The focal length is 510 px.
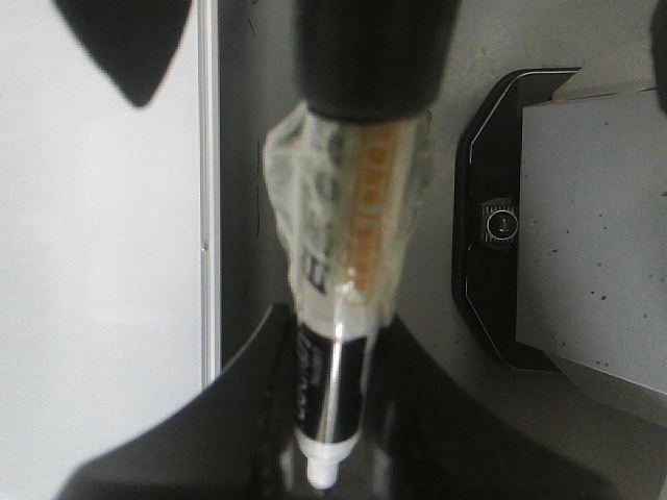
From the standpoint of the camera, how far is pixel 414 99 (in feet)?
0.214

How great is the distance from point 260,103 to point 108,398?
2.623ft

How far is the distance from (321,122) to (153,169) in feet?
1.036

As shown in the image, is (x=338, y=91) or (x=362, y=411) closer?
(x=338, y=91)

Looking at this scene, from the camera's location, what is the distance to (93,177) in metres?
0.325

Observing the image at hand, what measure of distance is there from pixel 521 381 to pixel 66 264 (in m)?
0.900

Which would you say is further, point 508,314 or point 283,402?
point 508,314

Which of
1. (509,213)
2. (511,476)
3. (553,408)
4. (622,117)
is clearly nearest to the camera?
(511,476)

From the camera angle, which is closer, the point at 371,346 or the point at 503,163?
the point at 371,346

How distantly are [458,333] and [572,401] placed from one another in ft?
0.784

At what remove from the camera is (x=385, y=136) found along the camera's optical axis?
67mm

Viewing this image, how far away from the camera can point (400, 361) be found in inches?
3.57

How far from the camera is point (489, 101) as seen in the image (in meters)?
0.927

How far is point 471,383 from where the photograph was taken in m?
1.014

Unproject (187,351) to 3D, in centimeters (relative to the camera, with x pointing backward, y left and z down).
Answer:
(-38.7, 11.1, 9.4)

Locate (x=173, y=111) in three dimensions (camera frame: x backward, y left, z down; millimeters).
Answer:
(-369, 116, -83)

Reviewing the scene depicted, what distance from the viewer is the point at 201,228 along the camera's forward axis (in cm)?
39.2

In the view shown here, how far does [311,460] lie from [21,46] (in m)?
0.289

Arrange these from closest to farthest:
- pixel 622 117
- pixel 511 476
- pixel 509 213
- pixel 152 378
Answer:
pixel 511 476, pixel 152 378, pixel 622 117, pixel 509 213

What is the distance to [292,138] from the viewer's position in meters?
0.075

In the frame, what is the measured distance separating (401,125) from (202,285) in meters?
0.351

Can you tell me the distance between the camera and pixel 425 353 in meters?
0.096

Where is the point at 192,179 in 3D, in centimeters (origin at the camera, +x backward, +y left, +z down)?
(-38.5, 10.7, -3.5)
